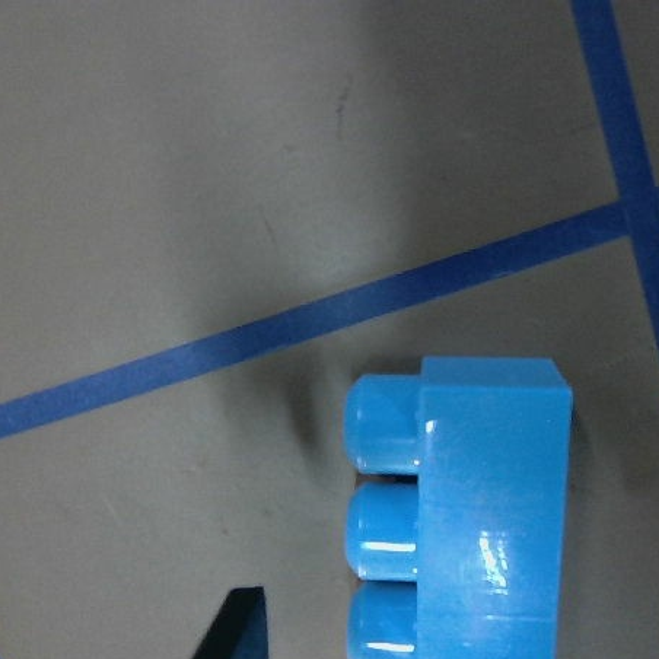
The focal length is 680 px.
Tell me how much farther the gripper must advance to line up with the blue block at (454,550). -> Around 19 millimetres.
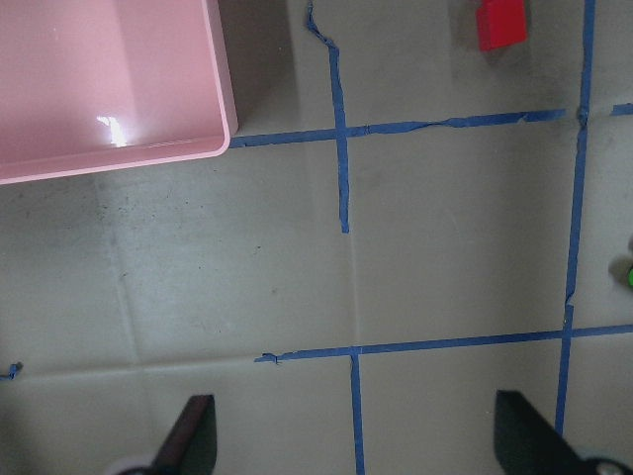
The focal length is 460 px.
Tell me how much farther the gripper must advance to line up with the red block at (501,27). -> Around 264 millimetres.
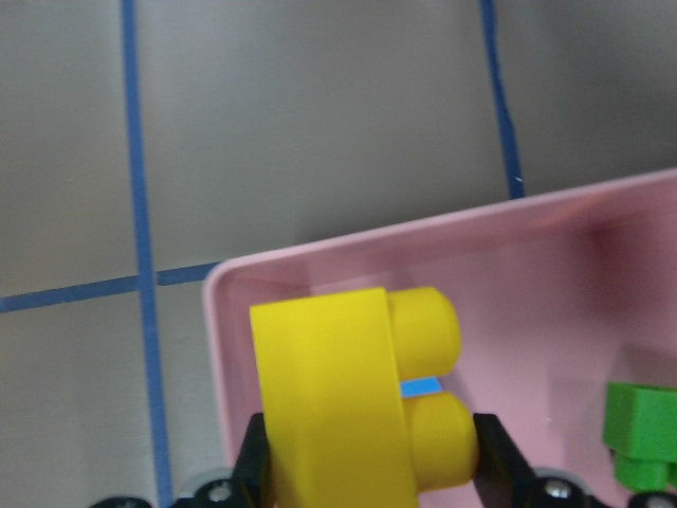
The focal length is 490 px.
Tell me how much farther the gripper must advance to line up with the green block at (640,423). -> Around 97 millimetres.
